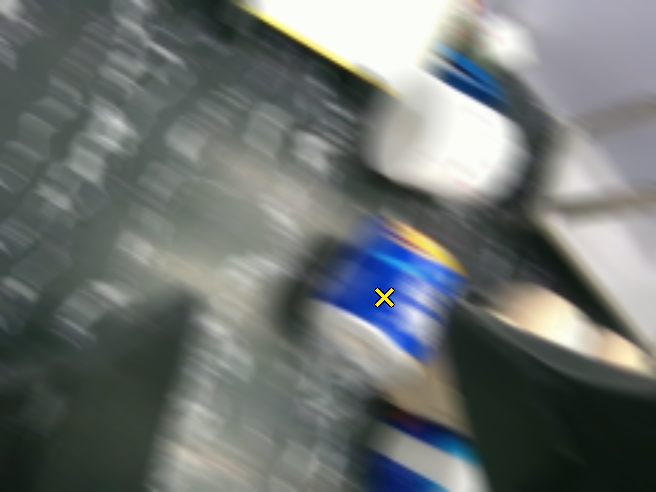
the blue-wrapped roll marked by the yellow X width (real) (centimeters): 10.6
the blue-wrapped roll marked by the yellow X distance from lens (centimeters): 32.3
